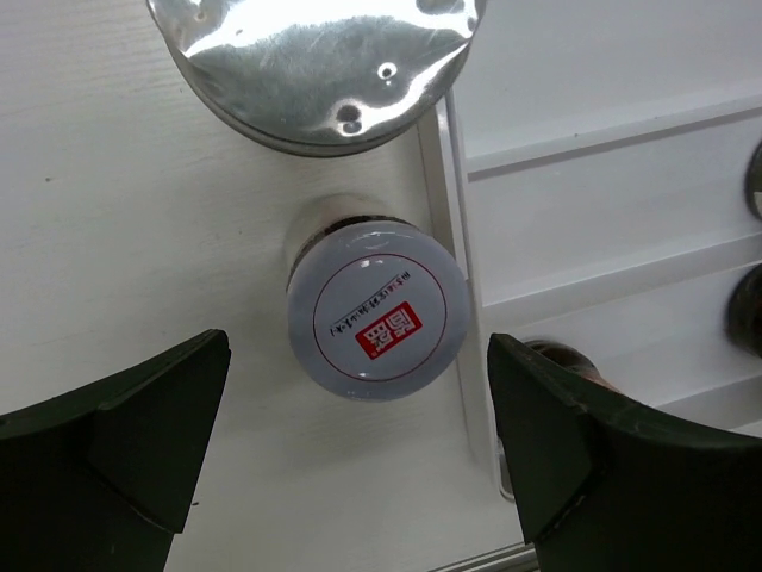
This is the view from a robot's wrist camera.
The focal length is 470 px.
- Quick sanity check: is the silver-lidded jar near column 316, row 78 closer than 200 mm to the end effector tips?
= yes
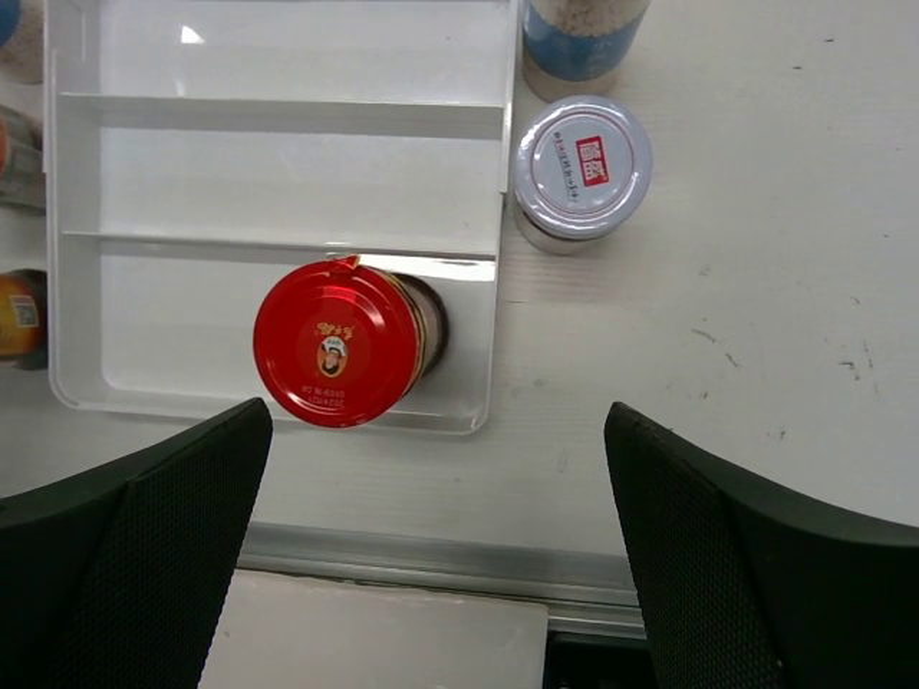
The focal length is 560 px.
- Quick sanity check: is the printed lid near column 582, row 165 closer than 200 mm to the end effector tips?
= yes
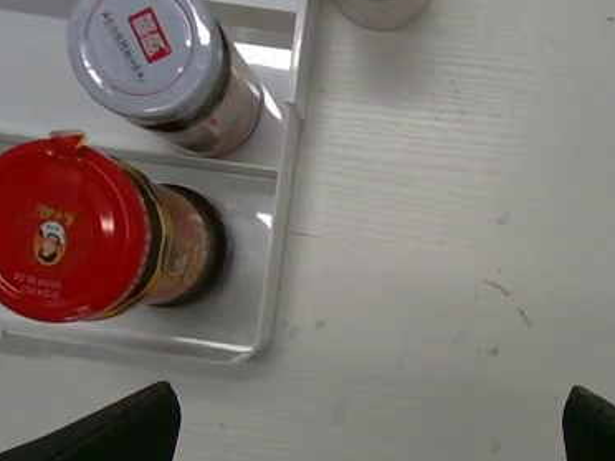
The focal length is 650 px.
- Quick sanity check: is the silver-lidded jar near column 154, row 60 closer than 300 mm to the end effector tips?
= yes
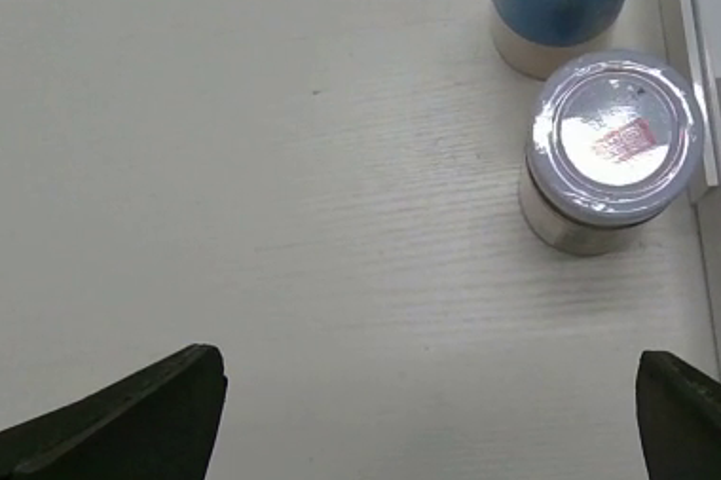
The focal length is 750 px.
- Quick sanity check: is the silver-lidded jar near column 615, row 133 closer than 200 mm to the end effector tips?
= yes
